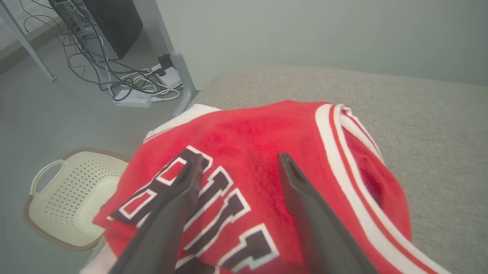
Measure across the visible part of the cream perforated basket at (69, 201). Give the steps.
Actual span ≈ 25.0 cm
Opposite edges: (54, 243), (89, 148)
Span in the image = √((89 − 54)² + (243 − 148)²) = 101 px
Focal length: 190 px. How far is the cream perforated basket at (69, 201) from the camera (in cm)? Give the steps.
Distance from the camera = focal length × actual span / span in the image = 190 × 25.0 / 101 = 47.0 cm
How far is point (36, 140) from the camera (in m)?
0.789
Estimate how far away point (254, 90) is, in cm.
29.2
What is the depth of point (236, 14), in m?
0.483
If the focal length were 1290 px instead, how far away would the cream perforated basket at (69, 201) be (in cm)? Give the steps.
Distance from the camera = focal length × actual span / span in the image = 1290 × 25.0 / 101 = 319.3 cm
